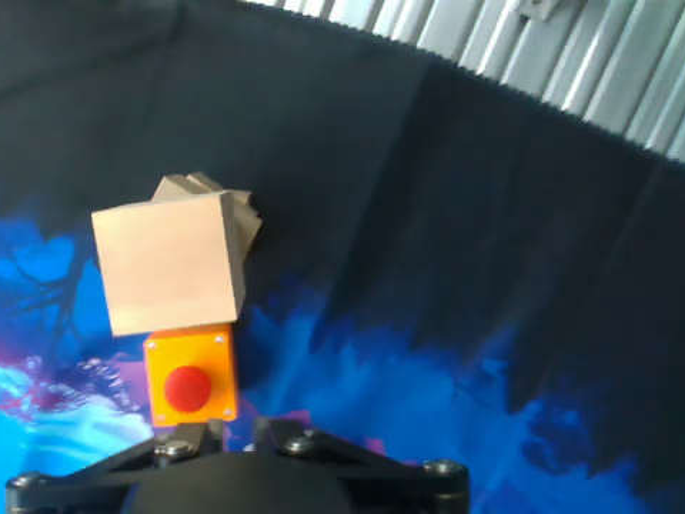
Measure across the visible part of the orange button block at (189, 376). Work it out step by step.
True size ~ 7.4 cm
Edge pixels: (149, 381), (234, 371)
Apparent size = sqrt((234 - 149)**2 + (381 - 371)**2) = 86 px
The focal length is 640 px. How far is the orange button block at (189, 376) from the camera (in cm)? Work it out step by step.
Depth = focal length * true size / apparent size = 640 * 7.4 / 86 = 55.1 cm
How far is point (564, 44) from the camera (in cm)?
55.3
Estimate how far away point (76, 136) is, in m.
0.587
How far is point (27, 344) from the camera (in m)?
0.623
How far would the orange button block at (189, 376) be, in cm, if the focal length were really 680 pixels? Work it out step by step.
Depth = focal length * true size / apparent size = 680 * 7.4 / 86 = 58.5 cm
